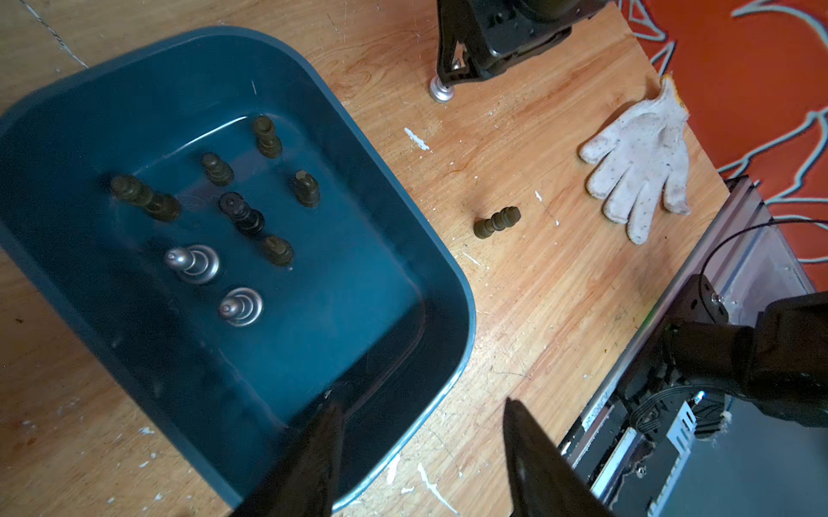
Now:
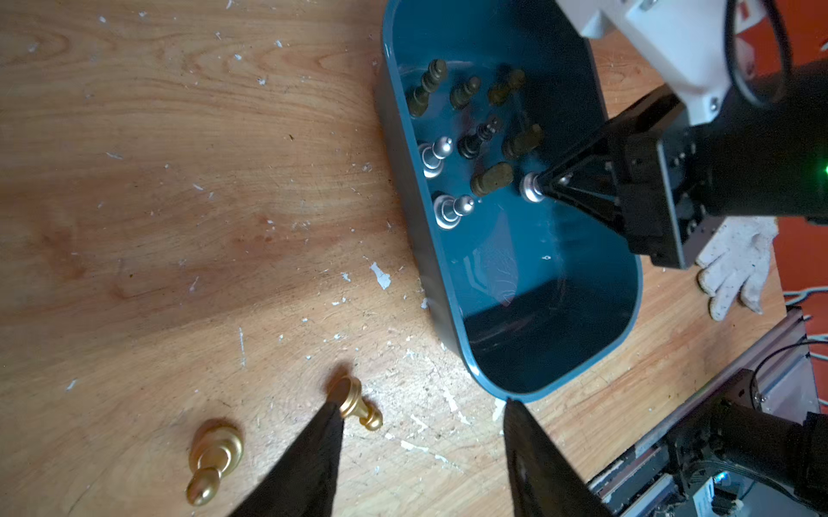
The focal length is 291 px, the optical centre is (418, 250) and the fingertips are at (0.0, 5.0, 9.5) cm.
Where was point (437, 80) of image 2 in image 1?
[131, 196]
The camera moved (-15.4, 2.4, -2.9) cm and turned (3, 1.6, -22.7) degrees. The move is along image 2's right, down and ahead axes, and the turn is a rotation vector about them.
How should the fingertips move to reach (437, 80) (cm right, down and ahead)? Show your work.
Match in image 1: (131, 196)
Lens distortion: small
With the camera's turn undone = (131, 196) rotated by (-3, -1.6, 22.7) degrees = (161, 101)
Parallax in x = 161 − 437 = -276 px
Pixels from centre = 161 − 418 = -257 px
Depth = (focal length × move right − pixels from centre × move ahead) ÷ parallax = (291 × (-15.4) − (-257) × (-2.9)) ÷ (-276) = (-4481.4 − 745.3) ÷ (-276) = -5226.7 ÷ (-276) = 18.9 cm
Right of the camera ≈ 1.3 cm
Down from the camera ≈ -10.4 cm
Offset = (right, down, depth) − fingertips = (1.3, -10.4, 18.9) − (0.0, 5.0, 9.5) = (1.3, -15.4, 9.4) cm
If I closed now, would that point be between the fingertips? no
